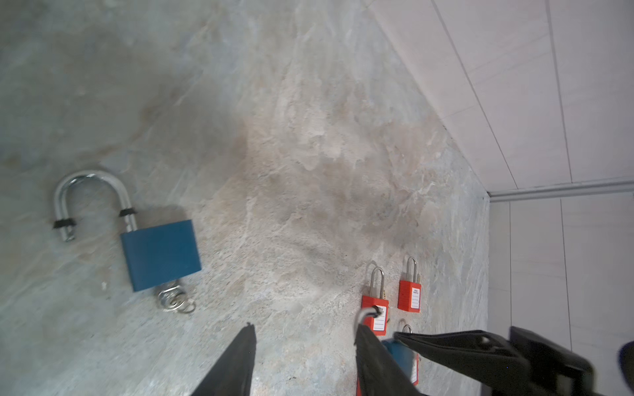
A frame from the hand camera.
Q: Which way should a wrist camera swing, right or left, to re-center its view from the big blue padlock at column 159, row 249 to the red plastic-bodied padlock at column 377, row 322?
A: Right.
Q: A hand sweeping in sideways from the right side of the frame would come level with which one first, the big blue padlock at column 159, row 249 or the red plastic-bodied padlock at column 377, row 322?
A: The red plastic-bodied padlock.
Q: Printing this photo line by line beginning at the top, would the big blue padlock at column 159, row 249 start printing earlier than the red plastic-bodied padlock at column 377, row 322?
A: Yes.
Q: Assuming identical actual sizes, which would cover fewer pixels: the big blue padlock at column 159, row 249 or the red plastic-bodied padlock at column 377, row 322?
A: The red plastic-bodied padlock.
